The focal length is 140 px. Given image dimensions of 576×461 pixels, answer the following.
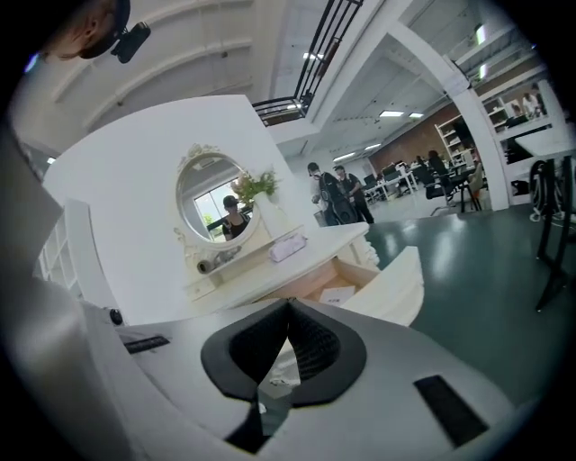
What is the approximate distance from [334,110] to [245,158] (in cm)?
239.1

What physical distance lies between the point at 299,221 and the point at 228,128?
0.816 meters

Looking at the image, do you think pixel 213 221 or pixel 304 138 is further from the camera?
pixel 304 138

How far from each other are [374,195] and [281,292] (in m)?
5.254

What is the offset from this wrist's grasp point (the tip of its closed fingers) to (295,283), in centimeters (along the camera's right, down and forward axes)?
(2.7, 13.1, 33.7)

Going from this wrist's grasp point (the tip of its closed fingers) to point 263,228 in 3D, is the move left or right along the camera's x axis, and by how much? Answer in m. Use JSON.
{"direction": "left", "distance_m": 0.144}

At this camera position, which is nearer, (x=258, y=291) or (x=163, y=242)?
(x=258, y=291)

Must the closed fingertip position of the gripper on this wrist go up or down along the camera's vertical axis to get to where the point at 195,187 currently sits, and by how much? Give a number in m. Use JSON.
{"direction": "up", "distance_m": 0.310}

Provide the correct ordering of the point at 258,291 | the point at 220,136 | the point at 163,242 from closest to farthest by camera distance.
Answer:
the point at 258,291
the point at 163,242
the point at 220,136

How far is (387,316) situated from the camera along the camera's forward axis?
18.0 centimetres

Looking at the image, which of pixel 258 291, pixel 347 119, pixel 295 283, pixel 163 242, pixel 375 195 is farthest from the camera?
pixel 375 195

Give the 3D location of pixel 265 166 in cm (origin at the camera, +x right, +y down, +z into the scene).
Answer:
(-11.9, -31.7, 63.8)

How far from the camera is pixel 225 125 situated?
765 mm

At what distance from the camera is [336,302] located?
32.9 cm

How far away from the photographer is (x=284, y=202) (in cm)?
83.0

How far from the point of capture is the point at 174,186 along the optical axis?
660 millimetres

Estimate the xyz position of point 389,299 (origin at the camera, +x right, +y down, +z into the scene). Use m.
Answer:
(0.171, 0.120, 0.187)

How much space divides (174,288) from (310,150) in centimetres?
406.1

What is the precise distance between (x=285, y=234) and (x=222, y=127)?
86.8 centimetres

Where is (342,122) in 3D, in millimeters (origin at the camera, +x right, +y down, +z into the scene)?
(1311, -2645, 2738)

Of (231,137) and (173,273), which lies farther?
(231,137)

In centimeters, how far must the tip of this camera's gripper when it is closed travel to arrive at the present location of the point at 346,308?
15.3

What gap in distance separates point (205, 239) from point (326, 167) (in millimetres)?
4194

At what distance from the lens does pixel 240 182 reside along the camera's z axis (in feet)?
2.111

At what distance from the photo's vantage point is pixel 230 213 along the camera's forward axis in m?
0.775

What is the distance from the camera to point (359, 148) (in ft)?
13.955

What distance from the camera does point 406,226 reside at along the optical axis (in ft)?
6.167
